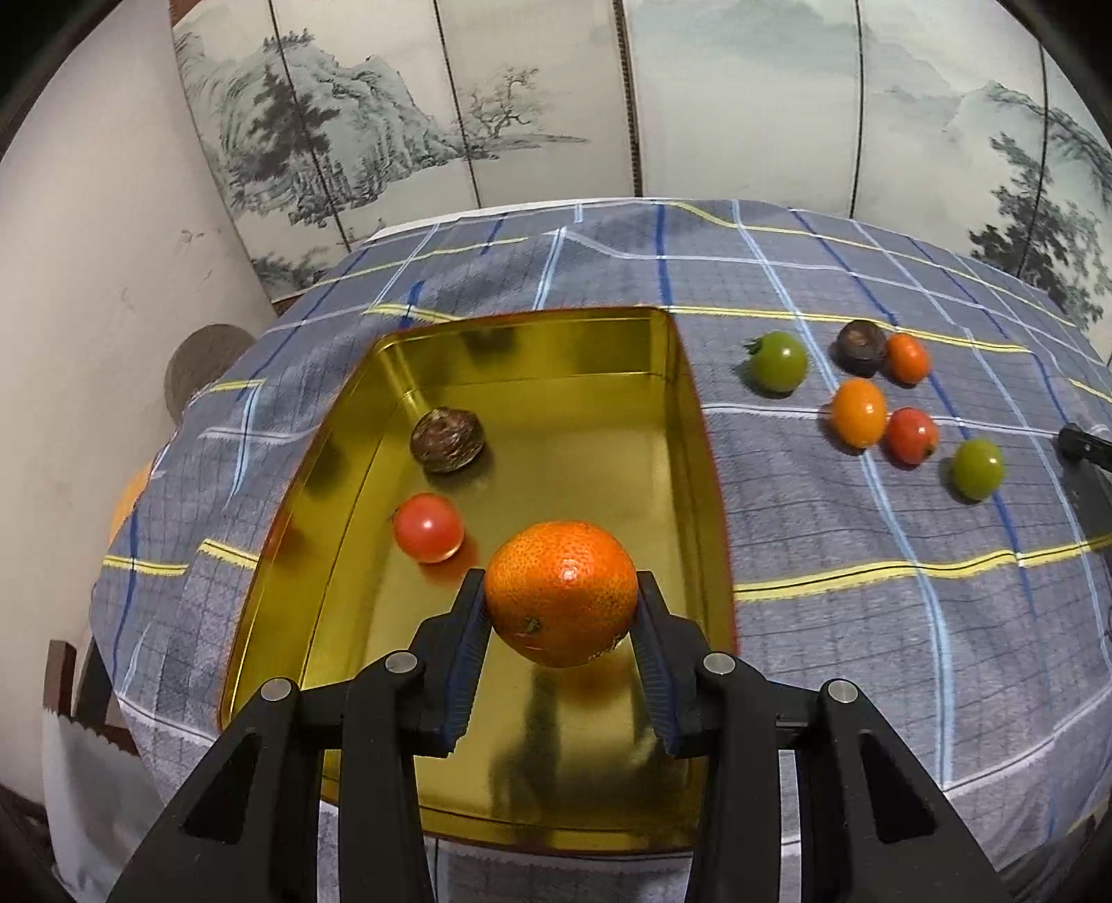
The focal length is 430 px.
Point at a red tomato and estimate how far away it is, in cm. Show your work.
Pixel: (428, 526)
Opposite edges: (406, 501), (451, 557)
Apparent span = √((451 − 406)² + (557 − 501)²) = 72 px
Real span ≈ 3.1 cm
Depth = focal length × real span / apparent span = 430 × 3.1 / 72 = 18.5 cm
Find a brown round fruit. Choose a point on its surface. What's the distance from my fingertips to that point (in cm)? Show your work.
Where the fingertips would meet: pixel (556, 580), depth ≈ 13.1 cm
Brown round fruit: pixel (444, 439), depth ≈ 21.0 cm
Forward = object depth − fingertip depth = 21.0 − 13.1 = 7.9 cm
Right of the fingertips ≈ -5.6 cm
Down from the fingertips ≈ -5.0 cm
Total distance = √(forward² + right² + down²) = √(7.9² + (-5.6)² + (-5.0)²) = 10.9 cm
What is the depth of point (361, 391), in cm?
22.1
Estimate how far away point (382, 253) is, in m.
0.500
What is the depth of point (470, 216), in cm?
53.2
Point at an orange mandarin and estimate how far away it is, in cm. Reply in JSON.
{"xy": [560, 591], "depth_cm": 9.7}
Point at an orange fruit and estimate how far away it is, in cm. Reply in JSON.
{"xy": [860, 412], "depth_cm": 18.0}
